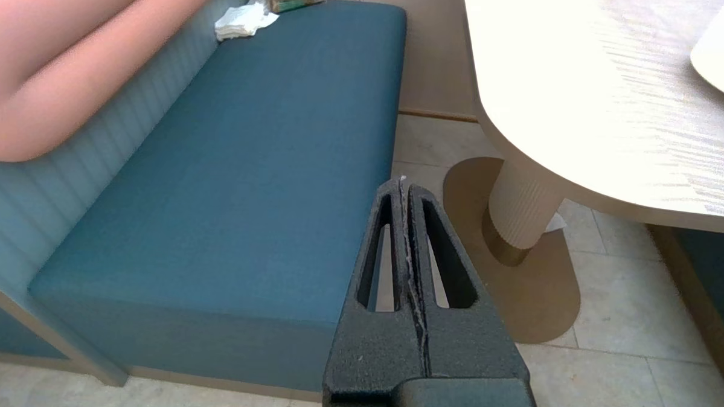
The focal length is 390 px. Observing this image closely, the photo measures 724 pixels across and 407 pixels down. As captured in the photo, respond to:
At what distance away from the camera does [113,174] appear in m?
0.713

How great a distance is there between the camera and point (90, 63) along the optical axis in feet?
1.881

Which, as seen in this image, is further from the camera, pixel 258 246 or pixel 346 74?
pixel 346 74

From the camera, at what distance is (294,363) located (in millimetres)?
657

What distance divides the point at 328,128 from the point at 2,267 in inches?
22.14

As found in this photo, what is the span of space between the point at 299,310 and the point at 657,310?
3.796 ft

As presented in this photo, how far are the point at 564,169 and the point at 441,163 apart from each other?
1.202 m

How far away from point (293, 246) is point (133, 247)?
0.797ft

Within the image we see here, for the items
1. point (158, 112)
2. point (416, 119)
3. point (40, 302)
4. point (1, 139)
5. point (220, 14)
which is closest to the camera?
point (1, 139)

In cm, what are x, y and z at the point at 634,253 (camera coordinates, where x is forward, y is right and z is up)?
(128.7, 90.5, -16.7)

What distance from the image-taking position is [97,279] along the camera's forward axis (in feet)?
1.835

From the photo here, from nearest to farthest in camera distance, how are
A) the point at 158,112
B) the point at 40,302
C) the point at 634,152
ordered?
the point at 634,152, the point at 40,302, the point at 158,112

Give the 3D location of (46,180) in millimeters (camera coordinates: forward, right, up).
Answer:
(571, -454, 33)

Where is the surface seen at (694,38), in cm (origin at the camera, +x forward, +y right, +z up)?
(57.8, 49.3, 24.5)

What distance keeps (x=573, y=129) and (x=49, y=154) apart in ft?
2.255

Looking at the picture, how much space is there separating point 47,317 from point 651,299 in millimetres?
1483

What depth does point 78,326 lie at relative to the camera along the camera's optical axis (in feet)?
2.093

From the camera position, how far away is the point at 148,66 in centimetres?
80.3

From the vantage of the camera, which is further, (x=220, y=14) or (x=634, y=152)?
(x=220, y=14)

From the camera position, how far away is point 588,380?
1.013 m

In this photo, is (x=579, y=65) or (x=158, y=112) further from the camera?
(x=158, y=112)

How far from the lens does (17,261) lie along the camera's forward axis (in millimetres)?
536

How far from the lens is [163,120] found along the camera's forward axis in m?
0.835
